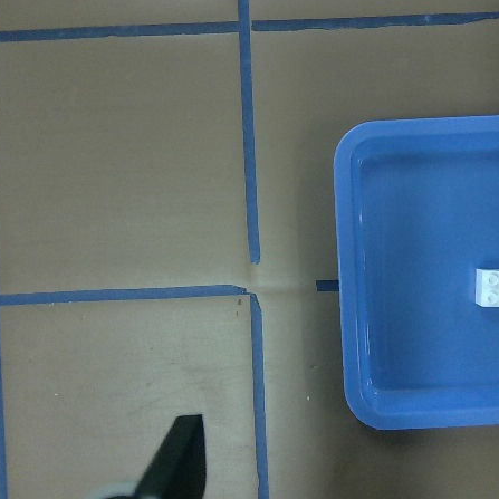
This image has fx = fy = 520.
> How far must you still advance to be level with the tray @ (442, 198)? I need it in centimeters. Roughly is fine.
32 centimeters or so.
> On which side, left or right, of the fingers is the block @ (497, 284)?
Right, judging by the image.
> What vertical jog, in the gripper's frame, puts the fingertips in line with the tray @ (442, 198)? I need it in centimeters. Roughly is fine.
You'd move 6 centimeters up.
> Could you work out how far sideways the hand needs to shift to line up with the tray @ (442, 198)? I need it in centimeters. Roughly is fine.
9 centimeters to the right or so.
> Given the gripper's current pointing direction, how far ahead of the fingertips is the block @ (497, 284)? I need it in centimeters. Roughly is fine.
Estimated 29 centimeters.
